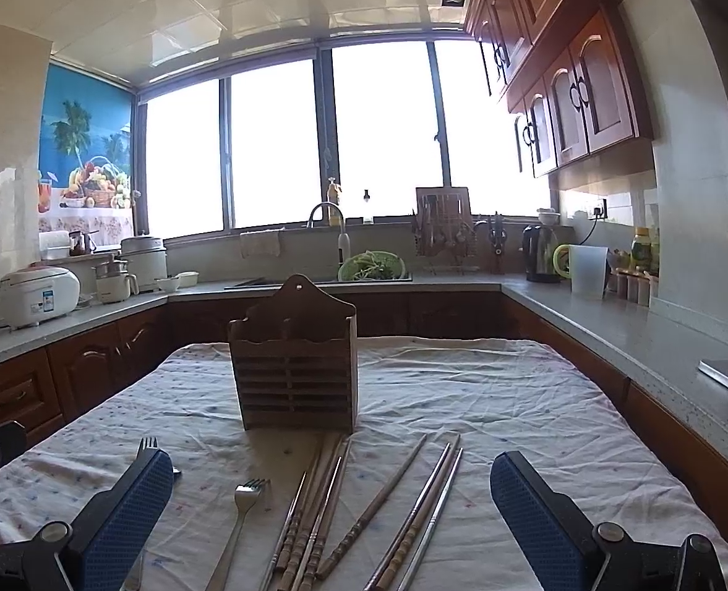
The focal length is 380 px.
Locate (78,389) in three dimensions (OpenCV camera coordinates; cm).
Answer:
(-96.1, 29.2, 99.5)

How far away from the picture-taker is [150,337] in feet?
4.712

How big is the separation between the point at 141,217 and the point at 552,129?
2480 millimetres

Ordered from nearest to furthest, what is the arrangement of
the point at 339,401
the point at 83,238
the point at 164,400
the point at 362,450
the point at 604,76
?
the point at 362,450, the point at 339,401, the point at 164,400, the point at 604,76, the point at 83,238

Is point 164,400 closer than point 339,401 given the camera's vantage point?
No

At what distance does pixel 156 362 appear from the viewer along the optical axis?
57.30 inches

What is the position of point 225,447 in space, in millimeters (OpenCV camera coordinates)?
(-159, 173, 393)

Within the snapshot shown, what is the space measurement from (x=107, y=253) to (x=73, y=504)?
6.137ft

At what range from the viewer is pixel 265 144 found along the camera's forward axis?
219.5cm

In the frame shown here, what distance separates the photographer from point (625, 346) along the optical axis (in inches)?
21.39

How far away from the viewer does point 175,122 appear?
2.212 meters

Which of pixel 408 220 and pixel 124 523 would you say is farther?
pixel 408 220

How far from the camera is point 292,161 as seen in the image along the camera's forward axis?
2.188 meters

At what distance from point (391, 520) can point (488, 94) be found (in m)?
2.112

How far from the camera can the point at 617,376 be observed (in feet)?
1.730

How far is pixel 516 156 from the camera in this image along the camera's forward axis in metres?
1.864

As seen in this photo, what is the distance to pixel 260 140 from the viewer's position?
2.193 metres

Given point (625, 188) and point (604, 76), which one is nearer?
point (604, 76)

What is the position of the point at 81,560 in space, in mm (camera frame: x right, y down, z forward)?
(-55, 51, 45)

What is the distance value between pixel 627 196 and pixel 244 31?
2.176 meters

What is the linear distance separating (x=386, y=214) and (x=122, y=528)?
212.9 cm

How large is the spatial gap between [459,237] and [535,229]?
1.380 ft

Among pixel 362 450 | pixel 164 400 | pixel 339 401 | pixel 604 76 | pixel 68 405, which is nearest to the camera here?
pixel 362 450
